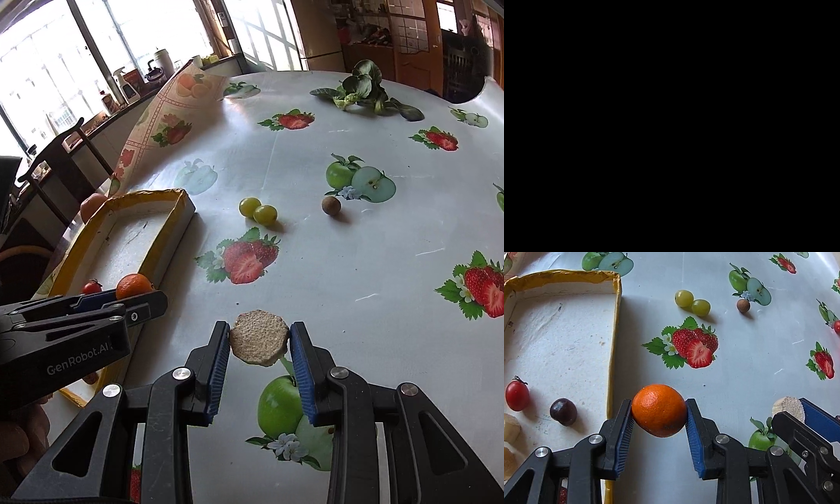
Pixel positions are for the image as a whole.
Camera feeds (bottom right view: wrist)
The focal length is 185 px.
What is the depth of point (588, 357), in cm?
20.2
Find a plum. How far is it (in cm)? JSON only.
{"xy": [564, 412], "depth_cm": 15.3}
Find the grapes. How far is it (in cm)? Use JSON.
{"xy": [695, 305], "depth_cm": 23.7}
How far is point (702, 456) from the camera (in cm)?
7.1
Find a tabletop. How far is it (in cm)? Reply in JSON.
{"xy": [742, 370], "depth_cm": 21.7}
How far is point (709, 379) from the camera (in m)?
0.209
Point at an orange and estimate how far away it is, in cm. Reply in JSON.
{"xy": [659, 415], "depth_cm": 10.1}
